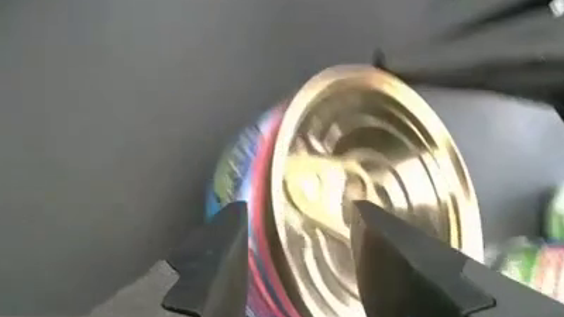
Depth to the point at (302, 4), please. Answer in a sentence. It's roughly 19.8 centimeters from the lens.
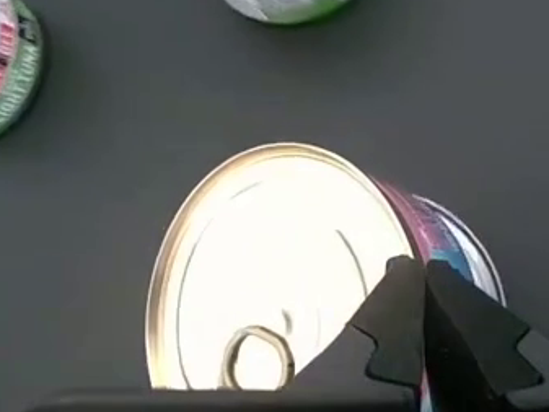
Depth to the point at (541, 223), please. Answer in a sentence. It's roughly 18.4 centimeters from the lens.
